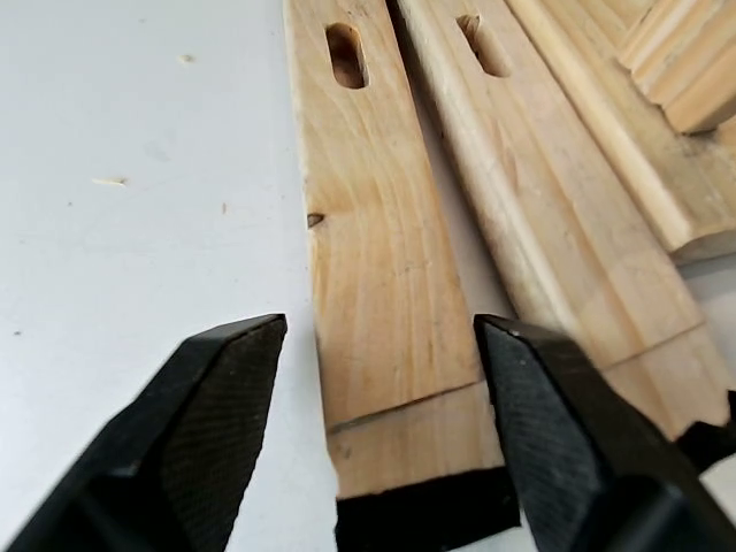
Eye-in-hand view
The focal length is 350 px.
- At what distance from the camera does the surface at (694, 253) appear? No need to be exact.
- The camera sees the surface at (694, 253) at a depth of 10 cm.
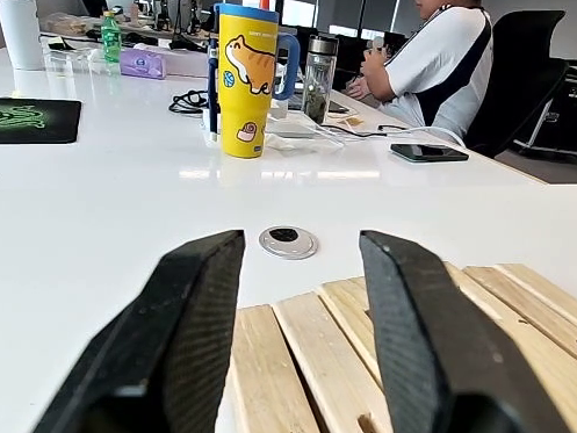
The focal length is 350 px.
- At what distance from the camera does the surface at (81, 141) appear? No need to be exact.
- The camera sees the surface at (81, 141) at a depth of 53 cm.
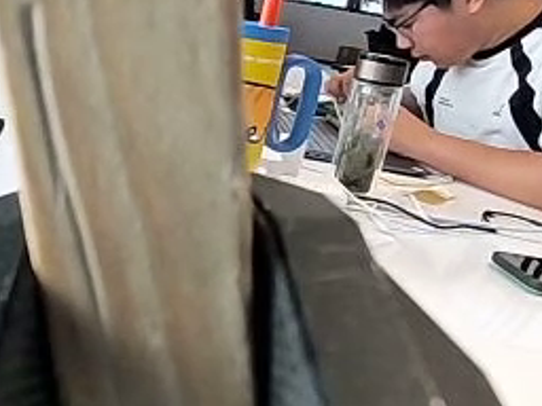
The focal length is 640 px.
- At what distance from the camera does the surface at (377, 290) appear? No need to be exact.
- The camera sees the surface at (377, 290) at a depth of 7 cm.
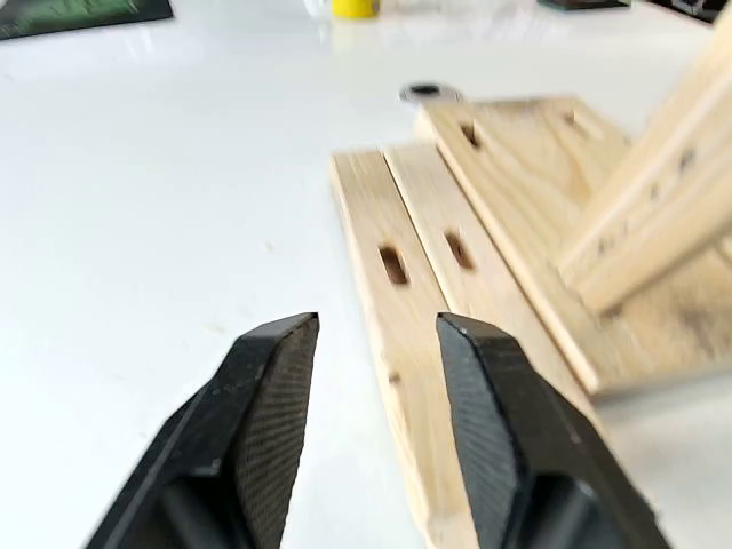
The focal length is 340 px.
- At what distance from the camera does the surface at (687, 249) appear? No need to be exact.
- The camera sees the surface at (687, 249) at a depth of 12 cm.
